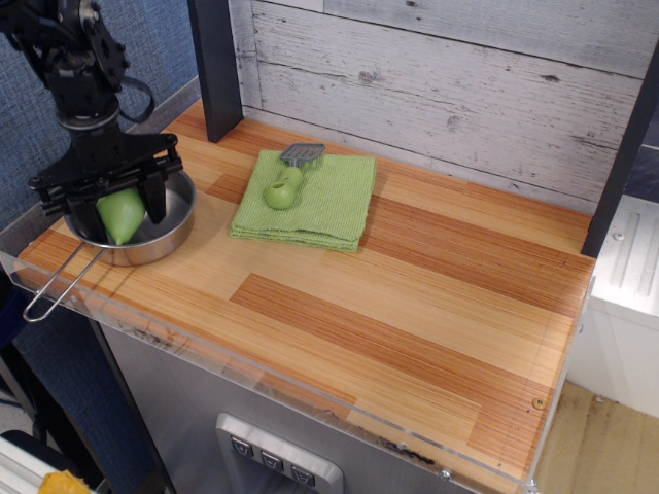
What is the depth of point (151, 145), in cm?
44.2
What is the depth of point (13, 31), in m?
0.320
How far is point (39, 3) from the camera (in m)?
0.301
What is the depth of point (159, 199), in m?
0.463
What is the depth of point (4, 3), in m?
0.269
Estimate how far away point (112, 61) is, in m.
0.379
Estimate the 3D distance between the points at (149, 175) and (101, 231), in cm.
5.6
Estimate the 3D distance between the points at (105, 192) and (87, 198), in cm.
1.6
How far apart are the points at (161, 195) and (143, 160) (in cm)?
2.9
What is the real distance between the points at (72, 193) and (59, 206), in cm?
1.4
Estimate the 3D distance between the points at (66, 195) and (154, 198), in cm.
6.1
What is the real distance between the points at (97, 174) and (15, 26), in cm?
12.7
